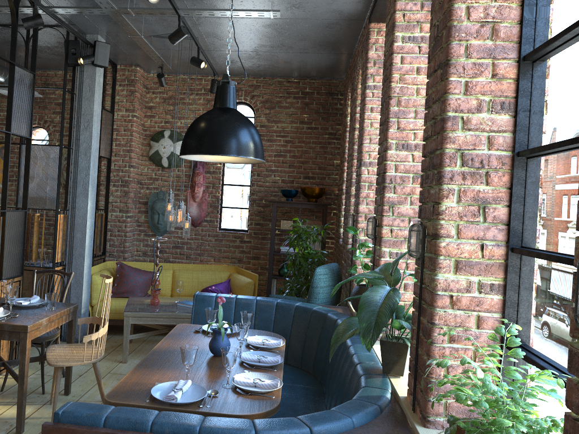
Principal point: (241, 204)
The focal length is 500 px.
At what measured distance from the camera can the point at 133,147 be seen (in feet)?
21.3

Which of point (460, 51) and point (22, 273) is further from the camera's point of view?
point (22, 273)

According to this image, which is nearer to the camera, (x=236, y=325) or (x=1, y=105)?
(x=236, y=325)

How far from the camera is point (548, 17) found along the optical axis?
1685mm

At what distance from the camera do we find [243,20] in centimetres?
468

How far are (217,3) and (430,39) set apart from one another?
8.65ft

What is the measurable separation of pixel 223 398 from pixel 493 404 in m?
1.37

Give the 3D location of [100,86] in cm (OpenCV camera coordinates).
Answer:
(-156, -129, 548)

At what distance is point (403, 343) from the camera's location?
235cm

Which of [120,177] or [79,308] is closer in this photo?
[79,308]

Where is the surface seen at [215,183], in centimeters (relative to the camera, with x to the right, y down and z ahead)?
(-37, -27, 673)

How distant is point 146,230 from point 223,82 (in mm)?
4166

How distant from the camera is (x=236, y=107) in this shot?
299 centimetres

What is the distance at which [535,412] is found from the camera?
4.66ft

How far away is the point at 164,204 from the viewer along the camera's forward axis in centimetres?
670

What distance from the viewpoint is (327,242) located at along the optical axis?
258 inches

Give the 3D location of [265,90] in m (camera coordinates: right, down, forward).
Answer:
(0.31, -1.53, 6.67)

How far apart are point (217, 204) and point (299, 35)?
2596 millimetres

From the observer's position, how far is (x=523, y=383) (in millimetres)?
1705

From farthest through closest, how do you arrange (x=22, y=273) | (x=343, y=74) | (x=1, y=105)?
(x=1, y=105) → (x=343, y=74) → (x=22, y=273)

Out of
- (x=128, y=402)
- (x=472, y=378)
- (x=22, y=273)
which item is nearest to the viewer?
(x=472, y=378)

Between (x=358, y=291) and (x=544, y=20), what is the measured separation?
236 centimetres

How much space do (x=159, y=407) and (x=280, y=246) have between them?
14.7ft
